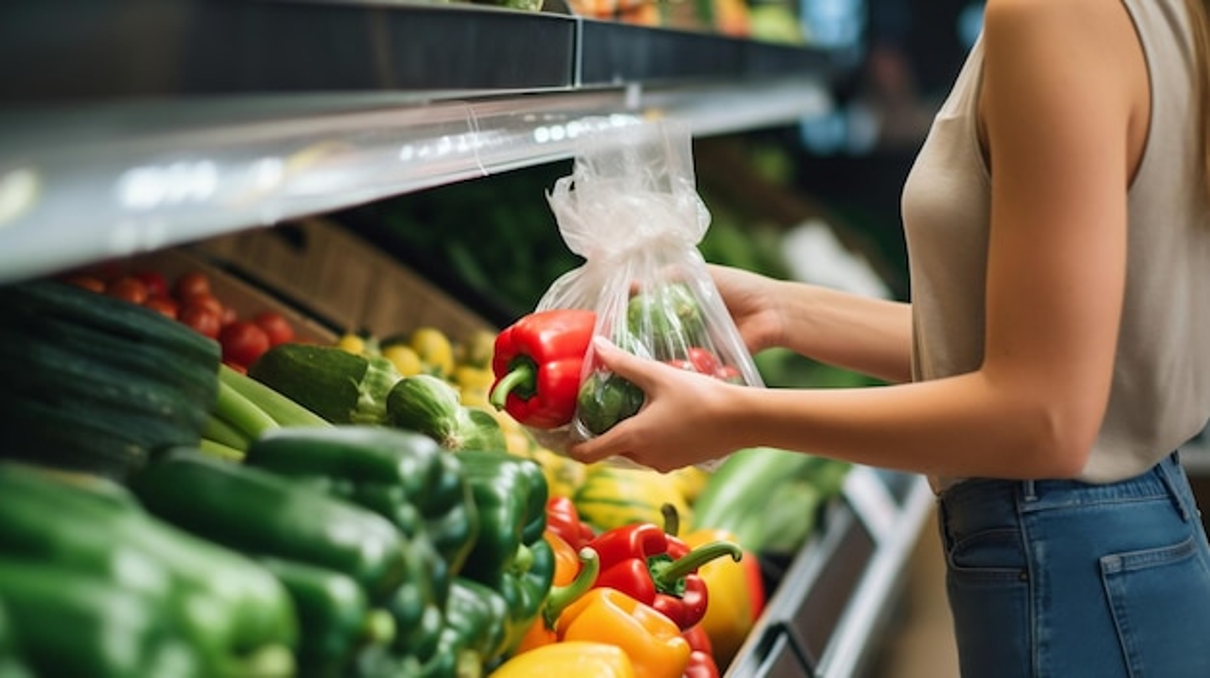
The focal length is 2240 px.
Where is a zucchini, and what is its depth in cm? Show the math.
Pixel: (126, 354)
Edges: (6, 327), (215, 379)
Span in pixels = √((215 - 6)² + (379 - 327)²) = 215 px
Physical span ≈ 12.8 cm
Distance = focal length · physical span / span in pixels = 2240 · 12.8 / 215 = 133.4 cm
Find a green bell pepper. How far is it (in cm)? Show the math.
Pixel: (275, 518)
Edges: (140, 472), (408, 568)
Span in pixels = √((408 - 140)² + (568 - 472)²) = 285 px
Physical span ≈ 14.9 cm
Distance = focal length · physical span / span in pixels = 2240 · 14.9 / 285 = 117.1 cm
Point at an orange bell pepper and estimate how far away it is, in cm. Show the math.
Pixel: (729, 595)
Edges: (721, 530), (733, 657)
Span in pixels = √((733 - 721)² + (657 - 530)²) = 128 px
Physical span ≈ 10.6 cm
Distance = focal length · physical span / span in pixels = 2240 · 10.6 / 128 = 185.5 cm
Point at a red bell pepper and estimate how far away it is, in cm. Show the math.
Pixel: (658, 568)
Edges: (588, 545), (704, 586)
Span in pixels = √((704 - 588)² + (586 - 545)²) = 123 px
Physical span ≈ 9.4 cm
Distance = focal length · physical span / span in pixels = 2240 · 9.4 / 123 = 171.2 cm
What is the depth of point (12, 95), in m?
0.995
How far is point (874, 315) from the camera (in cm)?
175.4
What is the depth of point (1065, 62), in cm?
136.3
